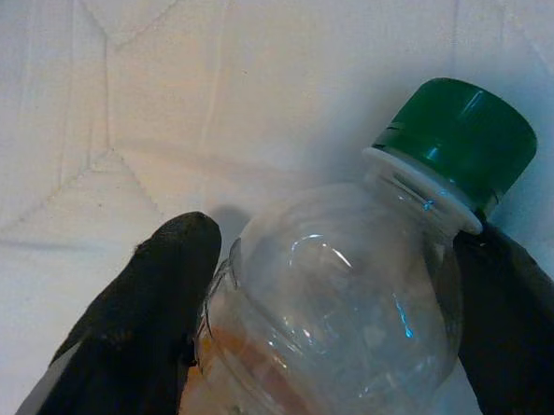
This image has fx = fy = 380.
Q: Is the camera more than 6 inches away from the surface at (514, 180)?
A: no
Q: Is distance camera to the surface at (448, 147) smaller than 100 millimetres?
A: yes
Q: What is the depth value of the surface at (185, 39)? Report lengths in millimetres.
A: 125 millimetres from the camera.
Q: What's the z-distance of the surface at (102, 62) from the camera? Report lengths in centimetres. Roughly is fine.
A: 13 centimetres.
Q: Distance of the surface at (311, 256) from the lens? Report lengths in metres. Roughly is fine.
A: The surface at (311, 256) sits about 0.08 metres away.
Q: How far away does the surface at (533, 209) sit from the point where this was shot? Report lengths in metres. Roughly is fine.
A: It's 0.10 metres away.
